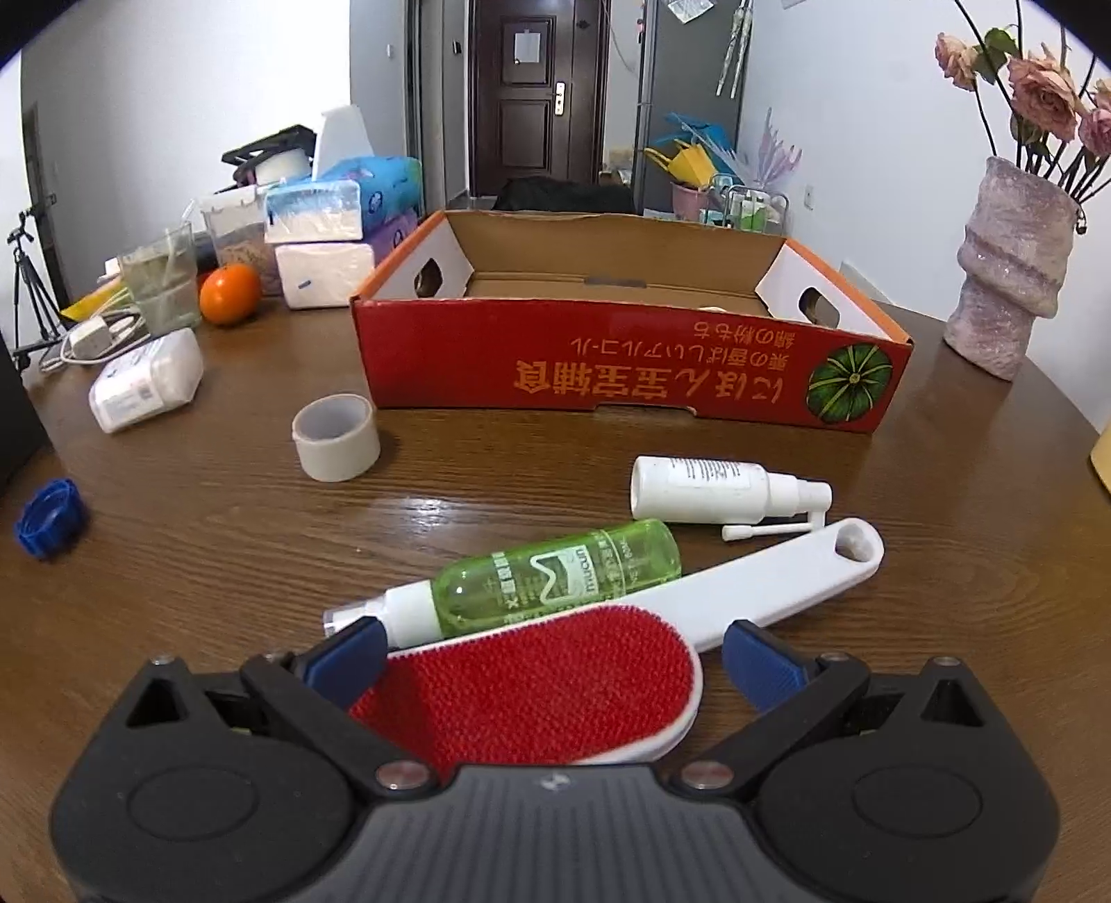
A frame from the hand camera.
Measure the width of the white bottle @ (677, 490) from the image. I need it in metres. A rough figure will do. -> I'd say 0.03 m.
